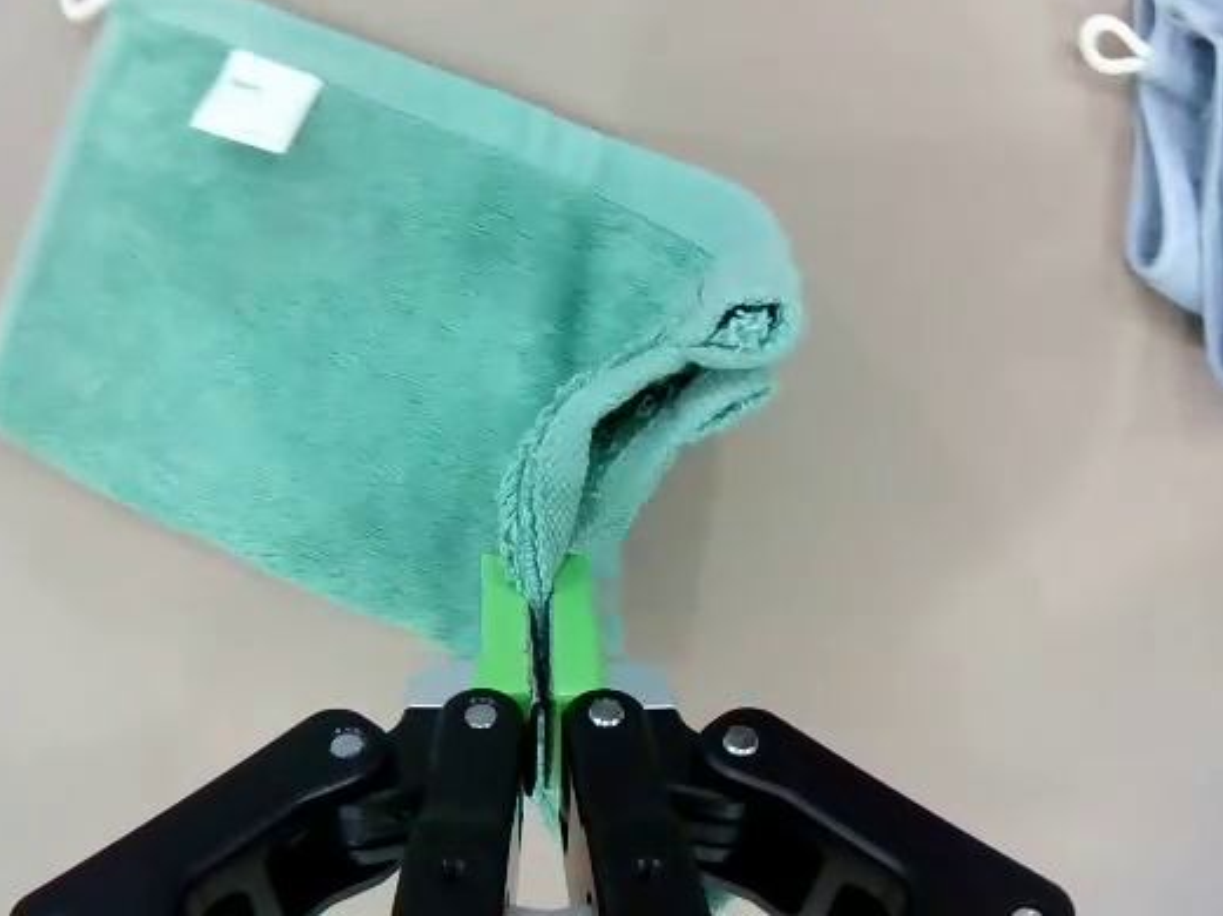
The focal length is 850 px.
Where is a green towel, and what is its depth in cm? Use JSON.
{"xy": [332, 341], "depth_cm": 27.3}
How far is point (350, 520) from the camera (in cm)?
28.1
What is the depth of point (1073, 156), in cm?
26.4
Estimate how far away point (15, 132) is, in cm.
26.4
